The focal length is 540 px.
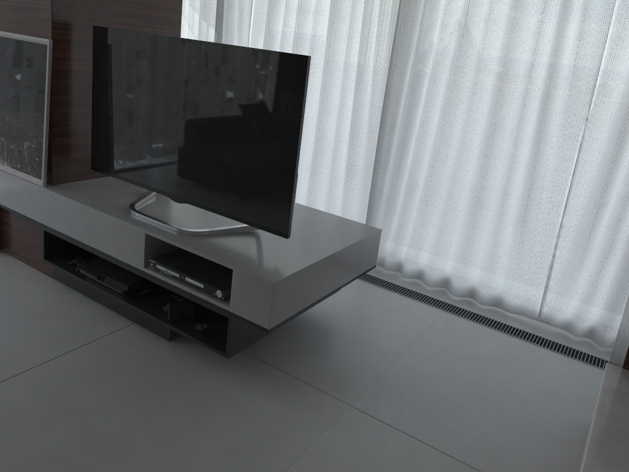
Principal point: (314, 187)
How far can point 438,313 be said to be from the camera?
2.97 m

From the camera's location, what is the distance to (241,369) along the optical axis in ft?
7.40

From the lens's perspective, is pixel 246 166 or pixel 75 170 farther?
pixel 75 170

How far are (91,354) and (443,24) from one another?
2.39 m

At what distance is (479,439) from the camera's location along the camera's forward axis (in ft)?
6.60

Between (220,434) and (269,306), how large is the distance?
46cm

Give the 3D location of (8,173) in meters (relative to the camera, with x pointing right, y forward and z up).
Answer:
(-1.57, 2.79, 0.07)

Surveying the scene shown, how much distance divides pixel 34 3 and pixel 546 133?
258cm

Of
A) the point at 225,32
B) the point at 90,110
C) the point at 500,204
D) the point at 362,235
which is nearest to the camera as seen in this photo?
the point at 362,235

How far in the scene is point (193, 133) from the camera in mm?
2315

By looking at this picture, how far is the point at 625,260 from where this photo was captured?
2.70m

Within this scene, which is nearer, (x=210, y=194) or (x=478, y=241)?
(x=210, y=194)

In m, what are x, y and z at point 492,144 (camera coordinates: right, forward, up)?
(0.96, 2.92, 0.23)

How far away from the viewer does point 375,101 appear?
331cm

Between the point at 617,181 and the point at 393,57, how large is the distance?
1357 mm

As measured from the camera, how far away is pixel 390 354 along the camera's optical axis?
98.7 inches

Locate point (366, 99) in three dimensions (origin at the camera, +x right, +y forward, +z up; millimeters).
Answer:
(323, 3373, 545)

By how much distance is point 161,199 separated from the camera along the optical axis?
2.68 m

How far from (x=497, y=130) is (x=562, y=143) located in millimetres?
326

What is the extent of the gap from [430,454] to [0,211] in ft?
8.32

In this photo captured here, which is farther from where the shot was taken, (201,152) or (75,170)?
(75,170)

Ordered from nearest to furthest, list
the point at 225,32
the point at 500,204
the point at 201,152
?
the point at 201,152 < the point at 500,204 < the point at 225,32

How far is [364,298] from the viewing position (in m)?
3.03
